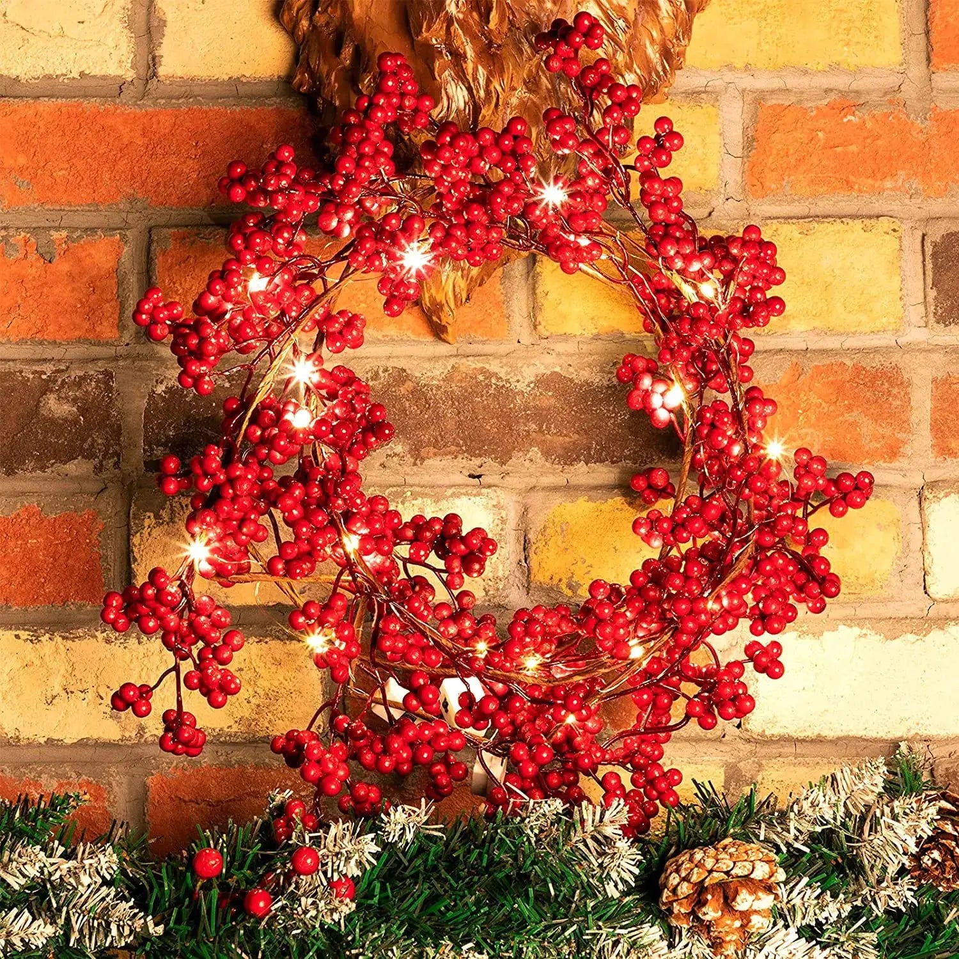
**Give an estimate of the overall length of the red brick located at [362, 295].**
Around 21.4 centimeters.

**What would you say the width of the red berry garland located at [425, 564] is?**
Around 42.2 centimeters.

